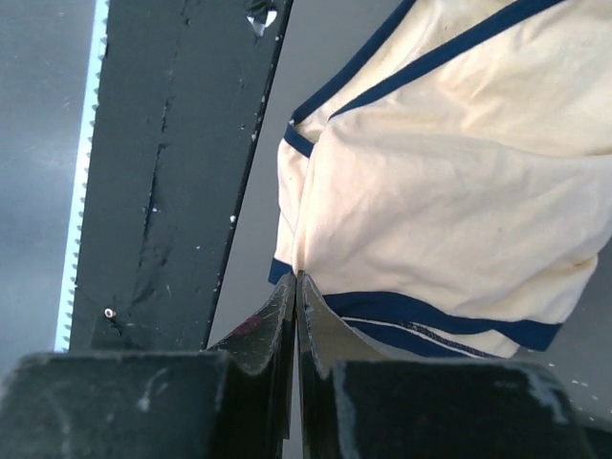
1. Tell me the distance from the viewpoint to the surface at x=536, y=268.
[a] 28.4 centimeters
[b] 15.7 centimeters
[b]
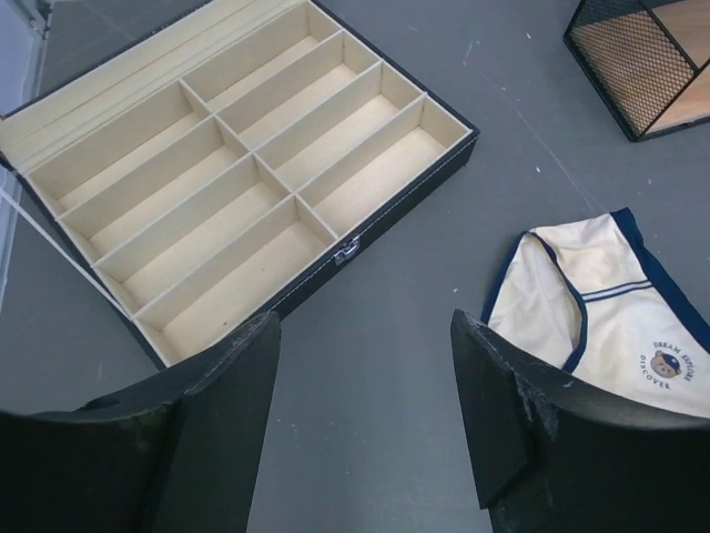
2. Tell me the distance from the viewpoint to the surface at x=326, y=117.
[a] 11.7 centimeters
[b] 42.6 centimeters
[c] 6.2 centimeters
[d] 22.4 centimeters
[b]
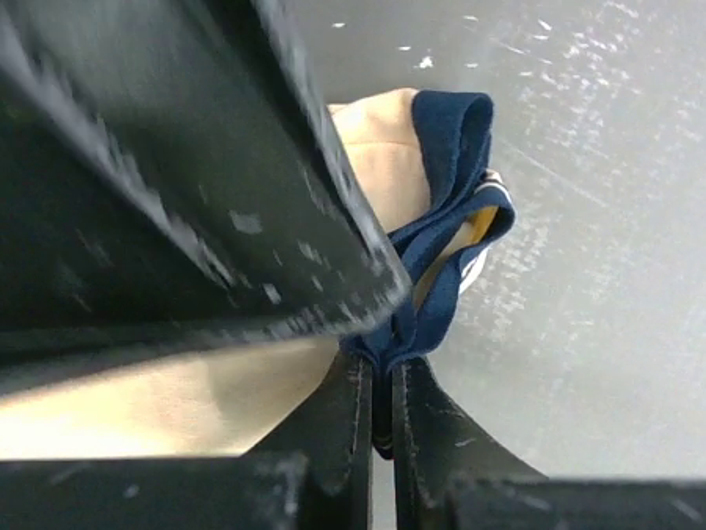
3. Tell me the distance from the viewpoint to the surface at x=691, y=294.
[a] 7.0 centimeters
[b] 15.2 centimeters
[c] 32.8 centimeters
[b]
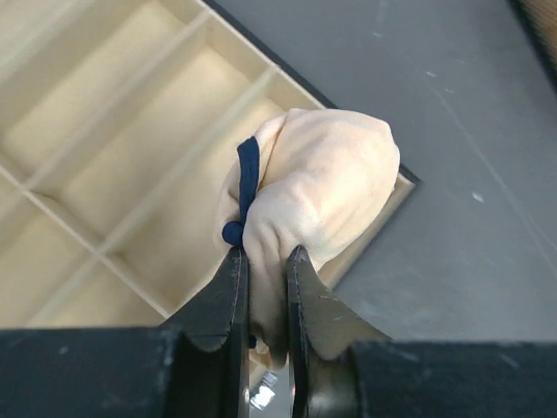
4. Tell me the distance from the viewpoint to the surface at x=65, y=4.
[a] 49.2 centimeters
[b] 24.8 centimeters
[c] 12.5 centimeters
[b]
